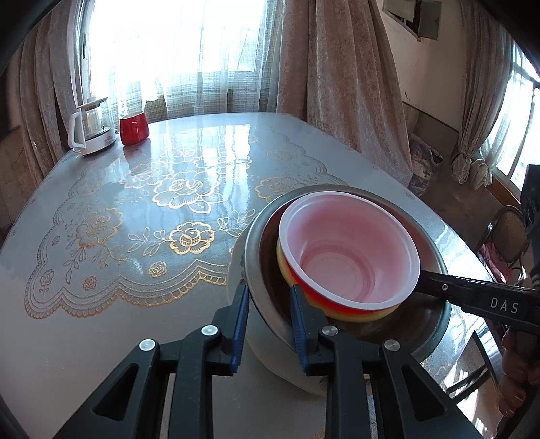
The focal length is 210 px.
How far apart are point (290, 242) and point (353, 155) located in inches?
18.76

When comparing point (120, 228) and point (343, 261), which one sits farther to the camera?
point (120, 228)

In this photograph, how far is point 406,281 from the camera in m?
0.124

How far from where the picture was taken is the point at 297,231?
15.9 cm

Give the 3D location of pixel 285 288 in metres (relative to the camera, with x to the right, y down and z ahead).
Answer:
(0.011, 0.034, 0.132)

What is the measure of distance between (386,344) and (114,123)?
3.896ft

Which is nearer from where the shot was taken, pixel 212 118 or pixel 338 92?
pixel 212 118

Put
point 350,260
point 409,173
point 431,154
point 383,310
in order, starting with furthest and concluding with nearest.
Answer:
point 431,154, point 409,173, point 350,260, point 383,310

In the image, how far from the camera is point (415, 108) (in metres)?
1.394

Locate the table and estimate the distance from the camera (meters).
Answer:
(135, 257), 0.204 meters

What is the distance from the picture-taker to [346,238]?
182 millimetres

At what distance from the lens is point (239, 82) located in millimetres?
856

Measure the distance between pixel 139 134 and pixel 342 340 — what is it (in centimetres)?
62.3

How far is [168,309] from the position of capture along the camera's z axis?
0.168 meters

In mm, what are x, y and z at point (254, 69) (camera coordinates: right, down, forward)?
(-73, -871, 826)

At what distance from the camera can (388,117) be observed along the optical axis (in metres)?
0.973

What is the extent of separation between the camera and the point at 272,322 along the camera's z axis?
4.07 inches
